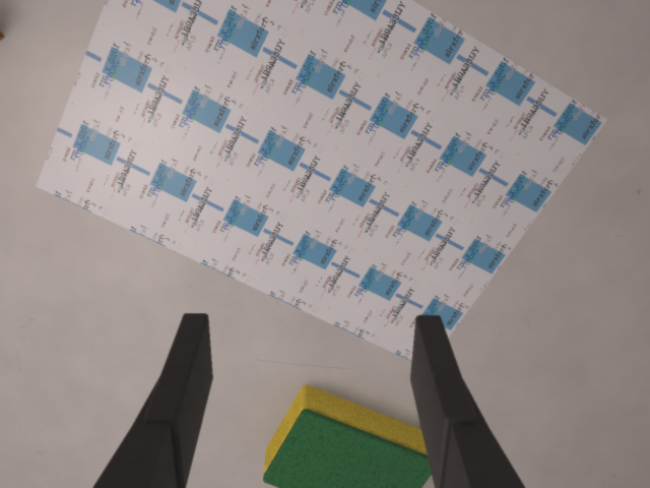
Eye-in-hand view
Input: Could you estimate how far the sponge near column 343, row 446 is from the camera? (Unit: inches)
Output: 17.1 in.
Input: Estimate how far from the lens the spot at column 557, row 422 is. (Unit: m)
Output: 0.472 m.
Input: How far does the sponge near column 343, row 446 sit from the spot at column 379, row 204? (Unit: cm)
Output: 17.6 cm.
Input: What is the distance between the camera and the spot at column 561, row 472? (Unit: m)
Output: 0.493 m.
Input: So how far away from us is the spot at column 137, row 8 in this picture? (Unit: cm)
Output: 34.7 cm.
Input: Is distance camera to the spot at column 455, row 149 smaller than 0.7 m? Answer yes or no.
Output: Yes.
